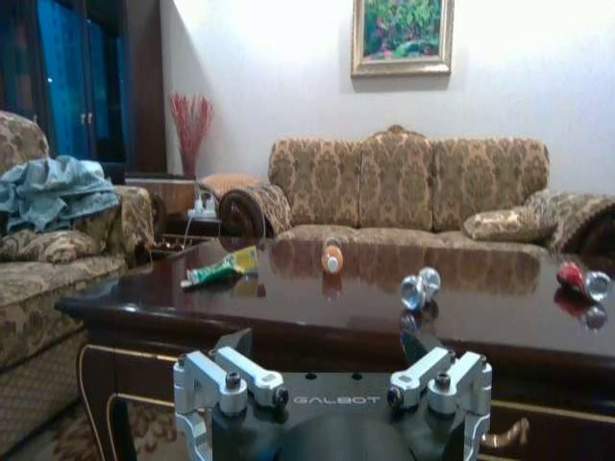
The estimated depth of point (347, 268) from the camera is 99.2 cm.
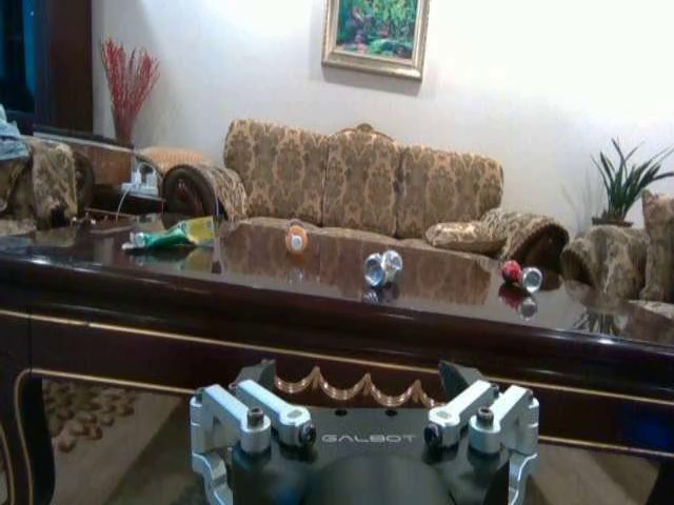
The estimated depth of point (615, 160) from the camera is 274.1 cm.
